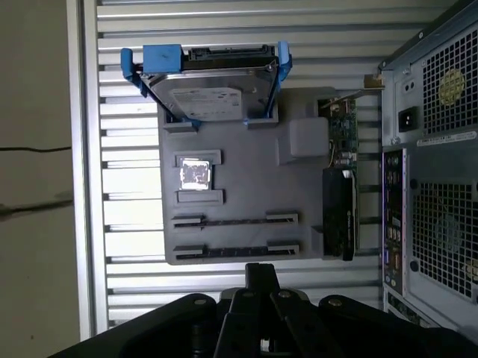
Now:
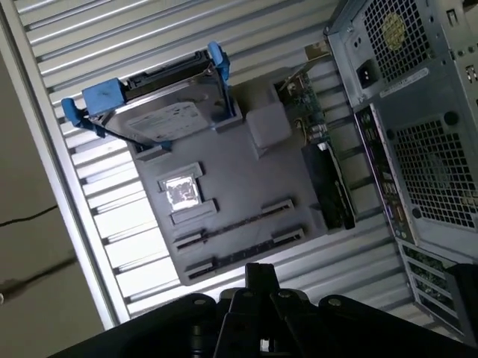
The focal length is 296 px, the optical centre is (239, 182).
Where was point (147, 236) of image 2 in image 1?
[147, 205]
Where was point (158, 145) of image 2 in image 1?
[189, 122]
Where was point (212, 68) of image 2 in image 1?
[274, 65]
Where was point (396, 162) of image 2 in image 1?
[411, 212]
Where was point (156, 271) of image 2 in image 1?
[145, 241]
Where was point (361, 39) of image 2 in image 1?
[414, 84]
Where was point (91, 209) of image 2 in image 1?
[102, 162]
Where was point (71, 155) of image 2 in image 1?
[100, 104]
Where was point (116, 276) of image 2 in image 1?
[105, 233]
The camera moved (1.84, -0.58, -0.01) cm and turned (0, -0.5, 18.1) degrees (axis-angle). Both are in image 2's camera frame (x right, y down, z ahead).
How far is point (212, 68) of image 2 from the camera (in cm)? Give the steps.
Same point in image 1: (274, 65)
Lens distortion: small
Corrected for the turn = (274, 65) rotated by (0, 0.5, -18.1) degrees = (238, 59)
Disparity in x = 238 - 212 = 26 px
Pixels from centre = 238 - 239 = -1 px
Depth = (focal length · move right - pixels from centre · move ahead) / disparity = (296 · 1.84 - (-1) · (-0.01)) / 26 = (544.64 - 0.01) / 26 = 544.63 / 26 = 20.9 cm
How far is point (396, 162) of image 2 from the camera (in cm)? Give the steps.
Same point in image 1: (411, 212)
Lens distortion: small
Corrected for the turn = (411, 212) rotated by (0, 0.5, -18.1) degrees = (415, 157)
Disparity in x = 415 - 396 = 19 px
Pixels from centre = 415 - 239 = 176 px
Depth = (focal length · move right - pixels from centre · move ahead) / disparity = (296 · 1.84 - 176 · (-0.01)) / 19 = (544.64 - (-1.76)) / 19 = 546.4 / 19 = 28.8 cm
